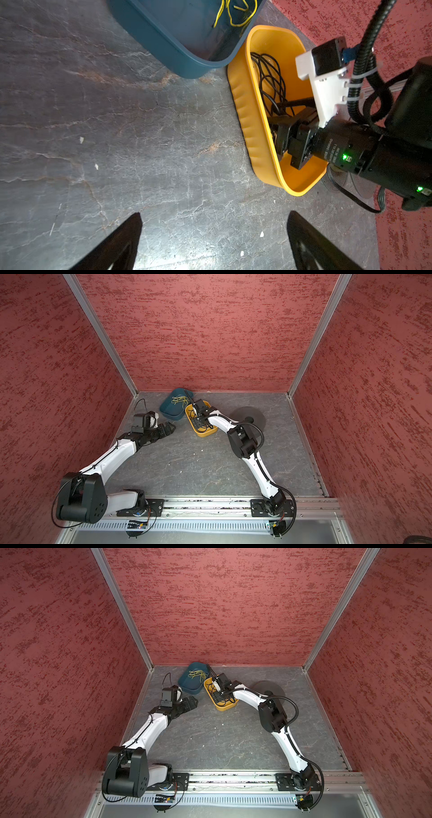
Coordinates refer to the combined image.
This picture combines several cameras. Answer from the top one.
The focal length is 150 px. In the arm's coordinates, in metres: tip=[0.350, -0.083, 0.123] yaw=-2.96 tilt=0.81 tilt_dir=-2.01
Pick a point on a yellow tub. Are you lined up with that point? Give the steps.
Yellow tub: pixel (243, 121)
Where the gripper would land if it went straight down: (165, 191)
Gap right in the picture ≈ 0.118 m
Gap up in the picture ≈ 0.094 m
Picture right, in the arm's axes = (cos(yaw), sin(yaw)) = (cos(-2.96), sin(-2.96)) = (-0.984, -0.181)
Picture up, in the arm's axes = (-sin(yaw), cos(yaw)) = (0.181, -0.984)
Move = gap right × picture right + gap up × picture up = 0.118 × (-0.984, -0.181) + 0.094 × (0.181, -0.984) = (-0.099, -0.114) m
Goal = tip + move = (0.350, -0.083) + (-0.099, -0.114) = (0.251, -0.197) m
Length of the move = √((-0.099)² + (-0.114)²) = 0.151 m
Lined up (within 0.02 m)? 0.151 ≥ 0.02, so no
